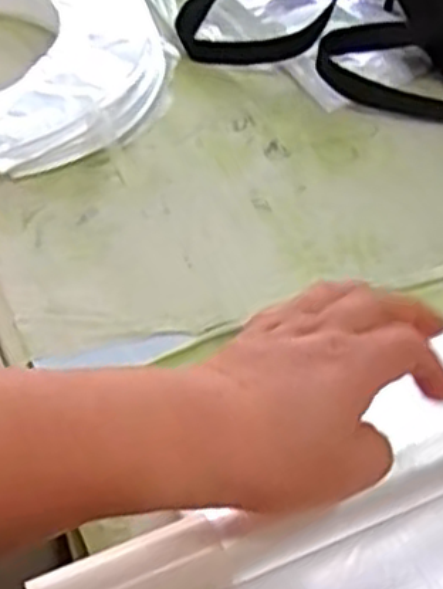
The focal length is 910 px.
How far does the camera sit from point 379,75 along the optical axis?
0.795m

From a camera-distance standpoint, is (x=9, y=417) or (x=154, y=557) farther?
(x=154, y=557)

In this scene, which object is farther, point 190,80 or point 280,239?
point 190,80

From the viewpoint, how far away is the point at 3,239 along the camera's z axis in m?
0.651

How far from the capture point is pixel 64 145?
0.703 m

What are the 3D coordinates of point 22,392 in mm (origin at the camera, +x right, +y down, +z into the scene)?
(-74, 37, 341)

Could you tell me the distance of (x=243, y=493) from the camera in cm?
37.2

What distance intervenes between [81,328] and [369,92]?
1.147 feet

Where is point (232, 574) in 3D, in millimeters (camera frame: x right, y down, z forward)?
(5, 139, 444)

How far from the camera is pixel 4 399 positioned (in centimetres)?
33.7

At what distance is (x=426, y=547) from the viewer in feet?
1.533

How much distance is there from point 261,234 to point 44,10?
326 millimetres

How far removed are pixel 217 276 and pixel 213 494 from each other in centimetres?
27.2

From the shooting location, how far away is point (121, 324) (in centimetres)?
59.3

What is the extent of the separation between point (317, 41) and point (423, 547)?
0.483 metres

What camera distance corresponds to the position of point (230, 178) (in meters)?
0.707

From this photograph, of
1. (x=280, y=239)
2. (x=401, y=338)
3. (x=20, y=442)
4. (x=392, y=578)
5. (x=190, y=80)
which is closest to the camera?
(x=20, y=442)

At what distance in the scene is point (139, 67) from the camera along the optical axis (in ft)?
2.467

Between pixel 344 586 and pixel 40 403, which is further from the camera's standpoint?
pixel 344 586

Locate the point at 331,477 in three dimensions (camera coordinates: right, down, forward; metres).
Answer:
(0.047, 0.079, 0.384)

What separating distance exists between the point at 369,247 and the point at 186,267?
0.133 m

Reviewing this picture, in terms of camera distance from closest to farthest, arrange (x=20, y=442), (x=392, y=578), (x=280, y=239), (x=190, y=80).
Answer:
1. (x=20, y=442)
2. (x=392, y=578)
3. (x=280, y=239)
4. (x=190, y=80)

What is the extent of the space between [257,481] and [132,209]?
347 millimetres
